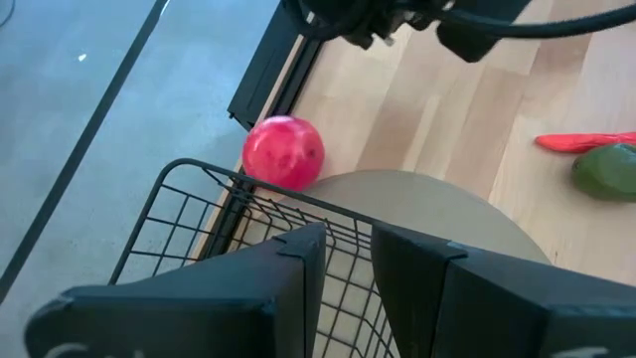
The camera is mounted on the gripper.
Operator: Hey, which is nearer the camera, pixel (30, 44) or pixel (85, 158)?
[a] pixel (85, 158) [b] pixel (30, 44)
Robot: [a]
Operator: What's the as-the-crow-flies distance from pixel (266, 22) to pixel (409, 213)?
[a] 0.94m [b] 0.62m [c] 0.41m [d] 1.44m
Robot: [d]
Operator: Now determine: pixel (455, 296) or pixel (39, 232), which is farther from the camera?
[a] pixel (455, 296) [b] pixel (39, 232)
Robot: [b]
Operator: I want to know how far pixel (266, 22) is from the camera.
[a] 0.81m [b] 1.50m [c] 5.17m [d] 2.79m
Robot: [b]
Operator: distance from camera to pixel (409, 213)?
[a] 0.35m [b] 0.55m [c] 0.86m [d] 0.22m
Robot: [a]
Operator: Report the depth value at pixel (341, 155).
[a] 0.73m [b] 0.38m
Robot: [b]
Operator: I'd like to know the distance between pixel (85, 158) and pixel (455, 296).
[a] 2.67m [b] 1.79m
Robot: [b]
